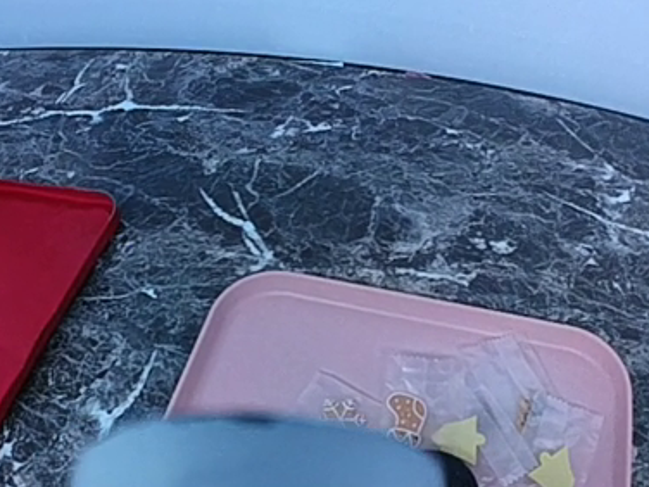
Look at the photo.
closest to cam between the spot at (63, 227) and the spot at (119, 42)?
spot at (63, 227)
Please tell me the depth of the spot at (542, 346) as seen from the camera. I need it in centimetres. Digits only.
29.0
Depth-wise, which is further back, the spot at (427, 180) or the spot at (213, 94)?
spot at (213, 94)
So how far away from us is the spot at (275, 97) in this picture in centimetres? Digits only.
45.0
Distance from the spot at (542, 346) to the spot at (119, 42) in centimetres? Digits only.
48.0
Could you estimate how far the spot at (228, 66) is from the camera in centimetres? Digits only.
48.4
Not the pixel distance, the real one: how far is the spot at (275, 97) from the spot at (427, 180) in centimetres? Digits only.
14.3
